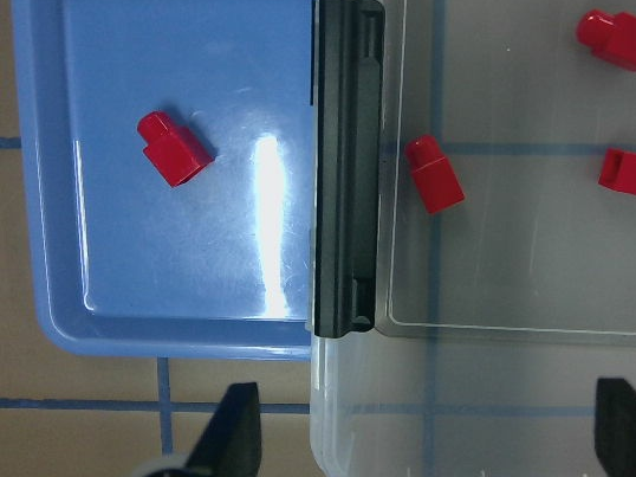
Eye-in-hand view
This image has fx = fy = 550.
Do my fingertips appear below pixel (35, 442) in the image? no
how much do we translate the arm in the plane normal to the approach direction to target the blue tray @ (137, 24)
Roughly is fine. 21 cm to the left and 16 cm up
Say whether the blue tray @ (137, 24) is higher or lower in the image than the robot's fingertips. higher
